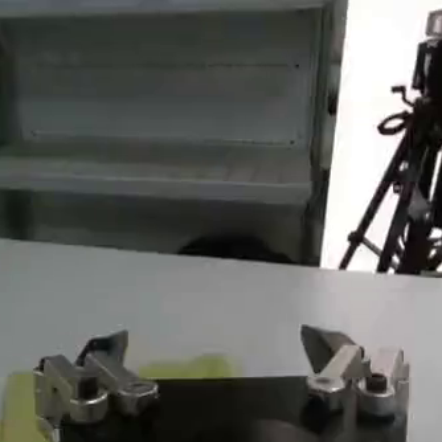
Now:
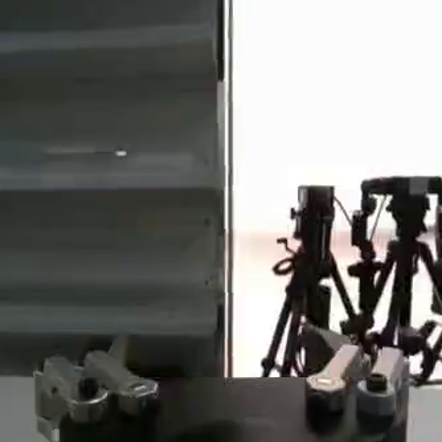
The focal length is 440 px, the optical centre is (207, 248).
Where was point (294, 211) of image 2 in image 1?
[424, 46]
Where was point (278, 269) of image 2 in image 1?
[384, 127]
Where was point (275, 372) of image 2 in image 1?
[364, 248]
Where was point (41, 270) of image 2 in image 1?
[102, 123]
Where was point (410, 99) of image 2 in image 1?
out of view
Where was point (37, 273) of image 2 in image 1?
[98, 126]
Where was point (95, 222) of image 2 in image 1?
[163, 65]
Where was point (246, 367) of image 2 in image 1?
[327, 240]
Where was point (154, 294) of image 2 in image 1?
[231, 153]
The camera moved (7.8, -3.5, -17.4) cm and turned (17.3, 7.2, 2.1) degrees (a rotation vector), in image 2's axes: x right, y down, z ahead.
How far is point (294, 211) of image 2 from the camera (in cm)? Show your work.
Same point in image 1: (424, 46)
Lens distortion: small
Corrected for the turn = (424, 46) rotated by (-17.3, -7.2, -2.1) degrees = (340, 191)
Parallax in x = 340 - 294 = 46 px
Pixels from centre = 340 - 207 = 133 px
Depth = (focal length * move right - pixels from centre * move ahead) / parallax = (440 * 7.8 - 133 * (-17.4)) / 46 = (3432 - (-2314.2)) / 46 = 5746.2 / 46 = 124.9 cm
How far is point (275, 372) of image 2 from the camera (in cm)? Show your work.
Same point in image 1: (364, 248)
Lens distortion: small
Corrected for the turn = (364, 248) rotated by (-17.3, -7.2, -2.1) degrees = (312, 378)
Parallax in x = 312 - 275 = 37 px
Pixels from centre = 312 - 207 = 105 px
Depth = (focal length * move right - pixels from centre * move ahead) / parallax = (440 * 7.8 - 105 * (-17.4)) / 37 = (3432 - (-1827)) / 37 = 5259 / 37 = 142.1 cm
